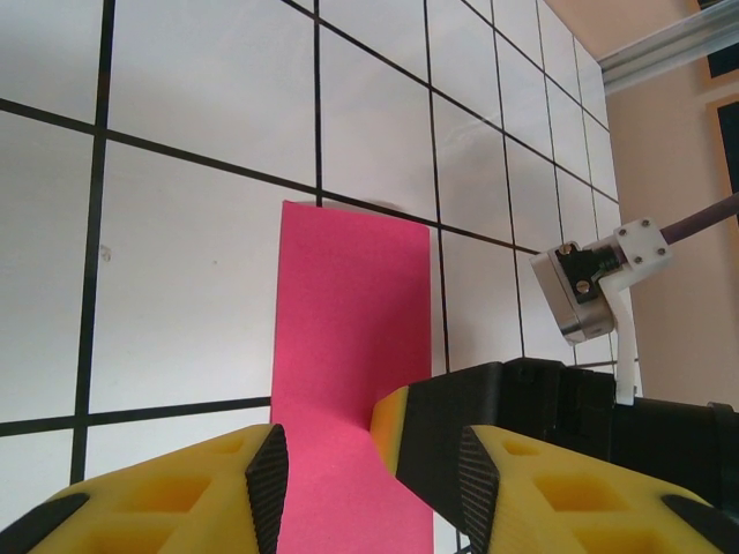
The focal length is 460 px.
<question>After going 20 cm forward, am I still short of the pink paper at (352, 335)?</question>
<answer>No</answer>
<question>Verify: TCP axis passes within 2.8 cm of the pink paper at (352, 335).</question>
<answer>No</answer>
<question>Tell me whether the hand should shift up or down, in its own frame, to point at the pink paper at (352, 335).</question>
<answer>Down</answer>
